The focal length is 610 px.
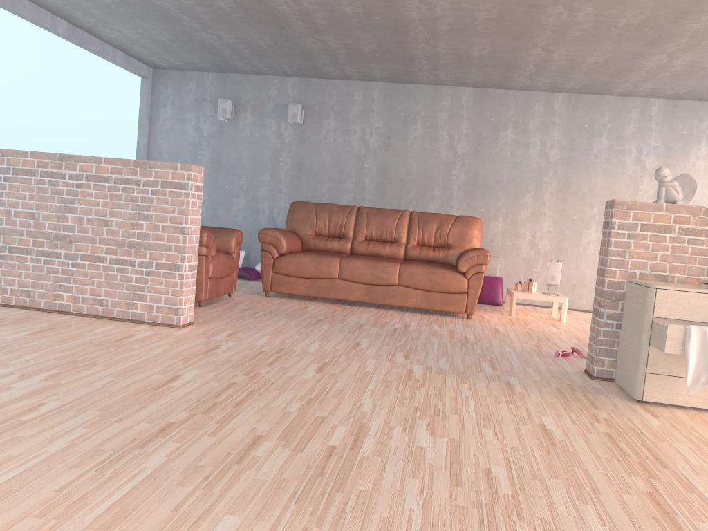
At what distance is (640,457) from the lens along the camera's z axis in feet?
7.65

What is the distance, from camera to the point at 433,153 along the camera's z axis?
725cm

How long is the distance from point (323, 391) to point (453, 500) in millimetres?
1110

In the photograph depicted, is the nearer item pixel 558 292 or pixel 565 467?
pixel 565 467

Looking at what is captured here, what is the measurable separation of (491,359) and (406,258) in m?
2.47

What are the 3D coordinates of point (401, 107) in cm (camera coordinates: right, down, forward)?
(56, -188, 728)

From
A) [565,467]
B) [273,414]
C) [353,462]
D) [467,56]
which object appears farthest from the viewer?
[467,56]

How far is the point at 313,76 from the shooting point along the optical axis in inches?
288

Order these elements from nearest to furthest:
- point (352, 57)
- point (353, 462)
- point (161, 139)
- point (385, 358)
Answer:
point (353, 462) < point (385, 358) < point (352, 57) < point (161, 139)

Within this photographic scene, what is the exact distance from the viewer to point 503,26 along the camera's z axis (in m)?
4.96

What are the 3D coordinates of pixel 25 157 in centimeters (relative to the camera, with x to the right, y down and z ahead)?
(-217, -71, 406)

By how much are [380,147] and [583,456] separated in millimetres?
5516

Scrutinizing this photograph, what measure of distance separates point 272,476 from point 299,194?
5.88 m

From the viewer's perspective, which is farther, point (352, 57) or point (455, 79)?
point (455, 79)

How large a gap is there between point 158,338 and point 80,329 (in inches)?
19.1

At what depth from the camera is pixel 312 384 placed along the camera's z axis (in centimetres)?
292

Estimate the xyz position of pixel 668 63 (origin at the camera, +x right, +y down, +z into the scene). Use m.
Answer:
(2.83, -1.82, 5.53)

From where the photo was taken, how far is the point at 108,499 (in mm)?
1622

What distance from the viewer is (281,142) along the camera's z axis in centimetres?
752

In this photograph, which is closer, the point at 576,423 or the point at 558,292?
the point at 576,423

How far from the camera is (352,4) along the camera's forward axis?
4776 millimetres

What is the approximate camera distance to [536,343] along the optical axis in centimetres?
466

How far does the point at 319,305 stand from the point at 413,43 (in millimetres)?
2558
